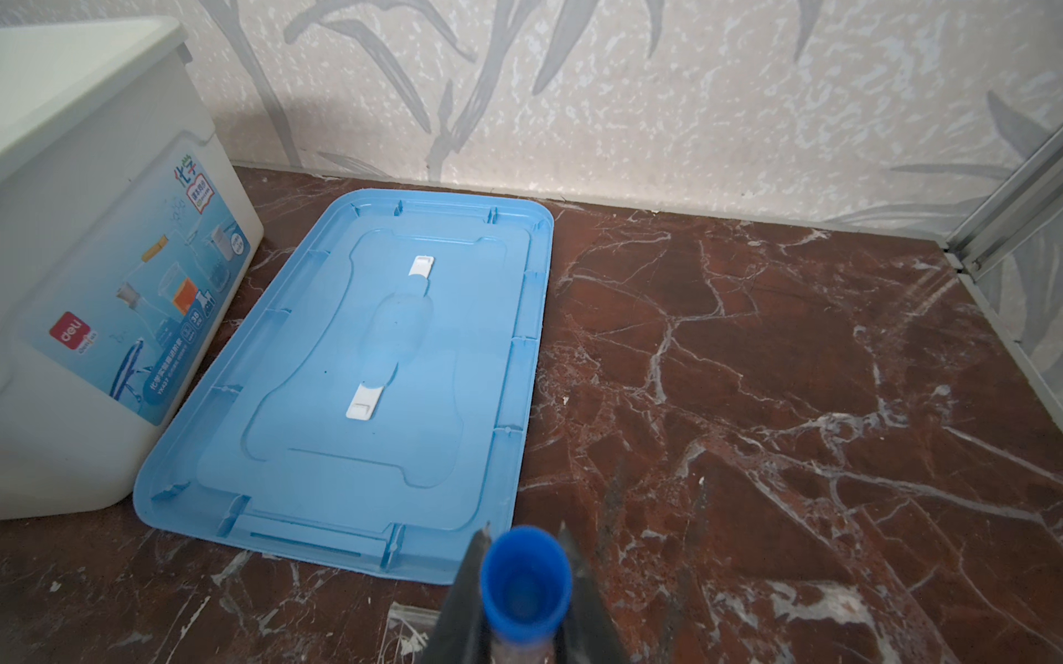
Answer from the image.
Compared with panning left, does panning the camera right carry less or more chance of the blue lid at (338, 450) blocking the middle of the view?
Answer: less
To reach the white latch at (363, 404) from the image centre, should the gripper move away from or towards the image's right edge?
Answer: away from
